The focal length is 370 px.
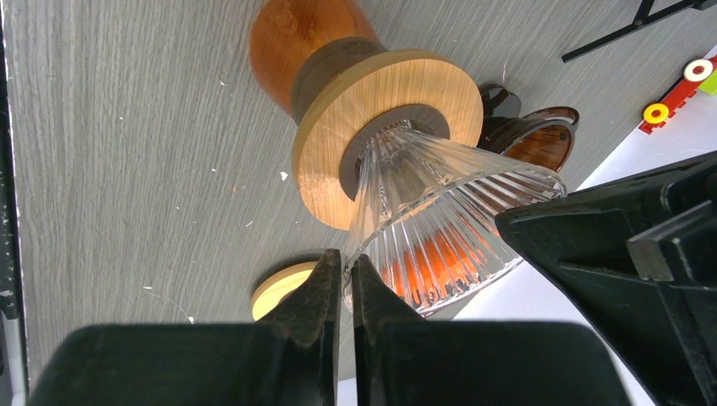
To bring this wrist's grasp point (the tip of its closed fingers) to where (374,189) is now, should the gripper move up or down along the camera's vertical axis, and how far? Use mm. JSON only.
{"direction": "up", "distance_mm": 25}

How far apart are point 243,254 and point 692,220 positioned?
0.375 meters

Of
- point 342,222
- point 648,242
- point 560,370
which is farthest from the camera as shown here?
point 342,222

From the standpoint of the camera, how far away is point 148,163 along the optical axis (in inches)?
11.10

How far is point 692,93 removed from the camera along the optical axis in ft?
1.624

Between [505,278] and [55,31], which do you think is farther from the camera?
[505,278]

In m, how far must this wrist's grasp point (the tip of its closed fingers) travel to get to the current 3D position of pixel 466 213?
0.066

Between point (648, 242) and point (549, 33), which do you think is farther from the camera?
point (549, 33)

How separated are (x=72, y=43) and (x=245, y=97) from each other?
0.106m

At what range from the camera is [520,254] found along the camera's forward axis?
0.522 ft

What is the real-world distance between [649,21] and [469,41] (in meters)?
0.175

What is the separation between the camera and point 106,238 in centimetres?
31.3

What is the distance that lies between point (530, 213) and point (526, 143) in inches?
10.54

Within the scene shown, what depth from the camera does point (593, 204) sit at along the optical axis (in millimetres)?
110

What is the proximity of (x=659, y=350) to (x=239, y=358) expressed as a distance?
12.9 cm

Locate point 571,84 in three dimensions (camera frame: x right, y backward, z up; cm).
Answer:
(25.1, -41.8, 14.3)

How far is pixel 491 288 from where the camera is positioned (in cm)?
75.2

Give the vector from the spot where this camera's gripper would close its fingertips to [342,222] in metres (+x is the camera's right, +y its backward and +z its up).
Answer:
(-0.003, -0.044, 0.010)

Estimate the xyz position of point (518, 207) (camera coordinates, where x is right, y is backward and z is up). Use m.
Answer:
(0.069, -0.154, 0.000)

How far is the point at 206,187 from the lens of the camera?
0.319m

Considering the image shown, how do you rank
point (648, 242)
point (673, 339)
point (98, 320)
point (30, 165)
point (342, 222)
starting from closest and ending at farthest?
point (648, 242), point (673, 339), point (342, 222), point (30, 165), point (98, 320)

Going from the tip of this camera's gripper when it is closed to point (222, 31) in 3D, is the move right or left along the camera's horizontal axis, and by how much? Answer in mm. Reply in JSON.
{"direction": "left", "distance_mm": 84}

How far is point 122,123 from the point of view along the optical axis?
25.5 cm

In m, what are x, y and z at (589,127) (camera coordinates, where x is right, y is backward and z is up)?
(0.322, -0.496, 0.110)

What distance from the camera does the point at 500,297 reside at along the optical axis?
0.736m

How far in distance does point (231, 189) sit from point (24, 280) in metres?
0.189
